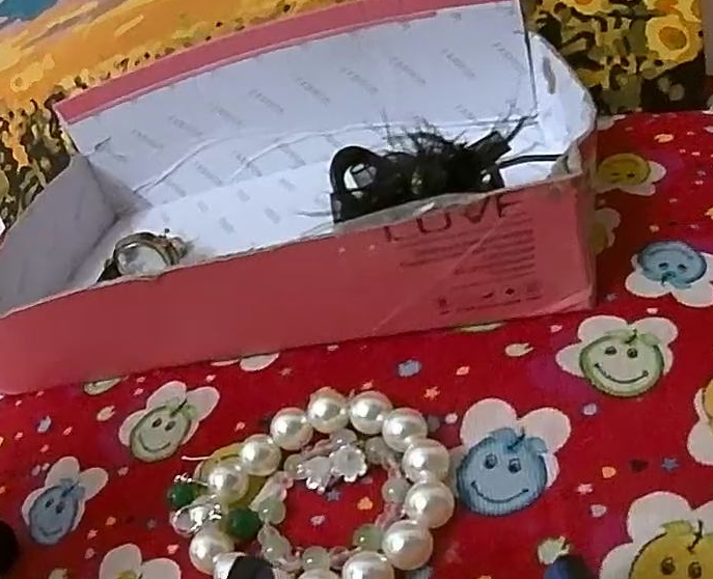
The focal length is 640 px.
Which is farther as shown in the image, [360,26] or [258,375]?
[360,26]

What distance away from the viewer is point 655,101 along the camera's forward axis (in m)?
0.327

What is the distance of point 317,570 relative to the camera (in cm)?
15.3

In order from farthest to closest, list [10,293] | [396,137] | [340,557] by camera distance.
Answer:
[396,137] > [10,293] > [340,557]

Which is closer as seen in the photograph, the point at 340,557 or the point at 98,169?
the point at 340,557

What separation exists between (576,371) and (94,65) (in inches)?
13.82

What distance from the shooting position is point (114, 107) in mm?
358

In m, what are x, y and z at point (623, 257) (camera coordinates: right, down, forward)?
(0.101, -0.015, 0.229)

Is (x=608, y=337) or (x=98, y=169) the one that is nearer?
(x=608, y=337)

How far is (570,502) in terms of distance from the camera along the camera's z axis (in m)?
0.156

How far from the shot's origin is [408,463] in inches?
6.87

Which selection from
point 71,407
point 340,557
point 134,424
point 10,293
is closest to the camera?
point 340,557

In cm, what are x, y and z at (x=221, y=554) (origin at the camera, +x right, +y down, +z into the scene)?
(-3.9, 7.3, 16.6)

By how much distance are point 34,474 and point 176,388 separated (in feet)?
0.236

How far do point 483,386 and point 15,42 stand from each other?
38.8 centimetres

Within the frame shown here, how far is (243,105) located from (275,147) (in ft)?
0.109

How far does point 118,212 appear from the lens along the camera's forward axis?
1.337 ft

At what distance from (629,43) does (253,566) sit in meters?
0.328

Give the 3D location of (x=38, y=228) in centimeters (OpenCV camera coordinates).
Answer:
(-18.3, -4.2, 33.7)

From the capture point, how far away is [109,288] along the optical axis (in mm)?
223

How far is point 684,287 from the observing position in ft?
0.678

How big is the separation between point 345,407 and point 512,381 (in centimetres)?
5.3

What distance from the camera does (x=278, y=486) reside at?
0.187 meters
